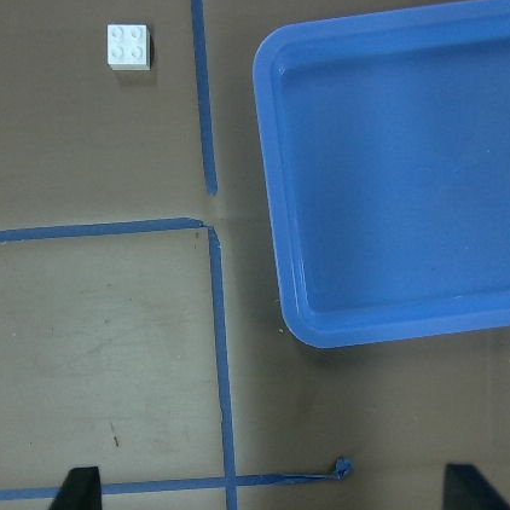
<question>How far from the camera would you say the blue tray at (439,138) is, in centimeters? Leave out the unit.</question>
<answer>48.5</answer>
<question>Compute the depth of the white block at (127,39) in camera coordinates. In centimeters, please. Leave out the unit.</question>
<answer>46.5</answer>
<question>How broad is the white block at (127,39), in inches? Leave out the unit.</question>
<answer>1.3</answer>
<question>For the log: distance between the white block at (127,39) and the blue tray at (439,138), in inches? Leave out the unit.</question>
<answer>10.9</answer>
